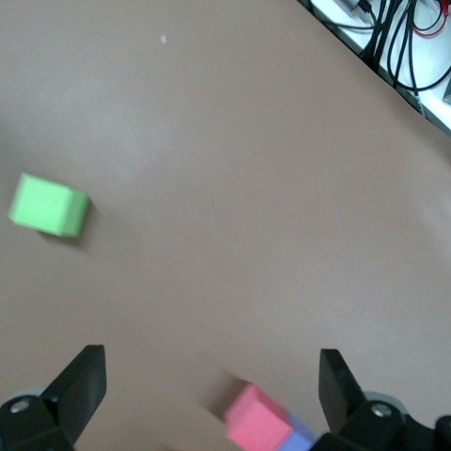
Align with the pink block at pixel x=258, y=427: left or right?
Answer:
Right.
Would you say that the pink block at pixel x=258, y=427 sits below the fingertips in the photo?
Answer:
Yes.
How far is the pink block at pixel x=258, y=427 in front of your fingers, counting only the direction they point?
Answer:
Around 276 millimeters forward.
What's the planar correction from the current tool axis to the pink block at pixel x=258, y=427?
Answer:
Move the gripper 39 millimeters right and 213 millimeters down.
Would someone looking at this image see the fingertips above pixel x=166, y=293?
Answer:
No.
